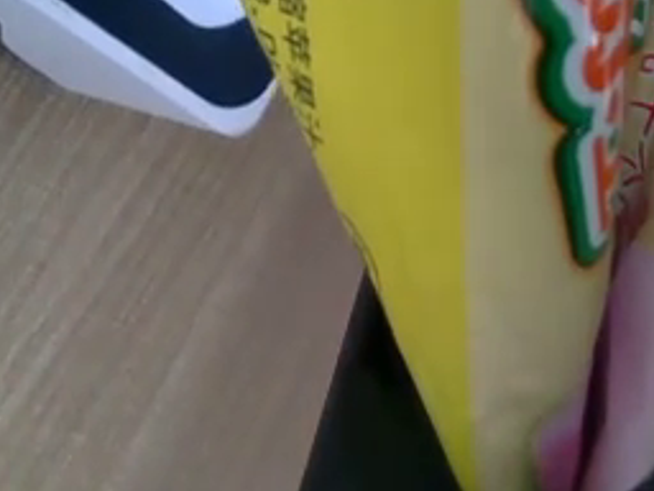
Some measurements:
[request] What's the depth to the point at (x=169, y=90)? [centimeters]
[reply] Around 17.5 cm
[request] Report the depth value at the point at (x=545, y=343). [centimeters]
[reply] Around 6.3 cm
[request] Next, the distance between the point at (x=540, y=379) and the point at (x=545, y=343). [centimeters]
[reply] Around 0.3 cm
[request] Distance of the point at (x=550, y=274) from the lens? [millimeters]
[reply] Around 60 mm
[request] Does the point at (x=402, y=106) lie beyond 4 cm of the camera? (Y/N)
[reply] Y
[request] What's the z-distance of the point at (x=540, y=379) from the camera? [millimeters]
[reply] Around 65 mm
